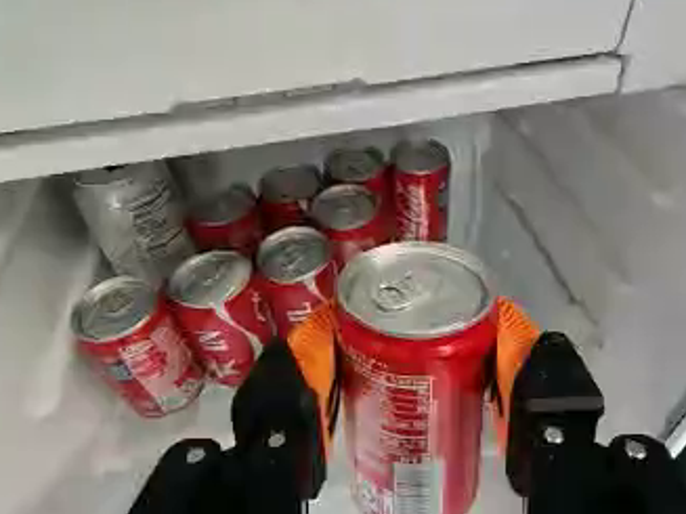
**Question:** the depth at the surface at (594, 212)?
**Answer:** Somewhere near 35.1 cm.

**Question:** Let me know the depth of the red drink can at (416, 433).
**Answer:** Maybe 17.2 cm.

**Question:** At what distance from the camera does the fridge at (565, 202) appear?
**Answer:** Roughly 39.0 cm from the viewpoint.

**Question:** am i right that the surface at (122, 97) is further from camera than the surface at (256, 450)
(yes/no)
**Answer:** Yes.

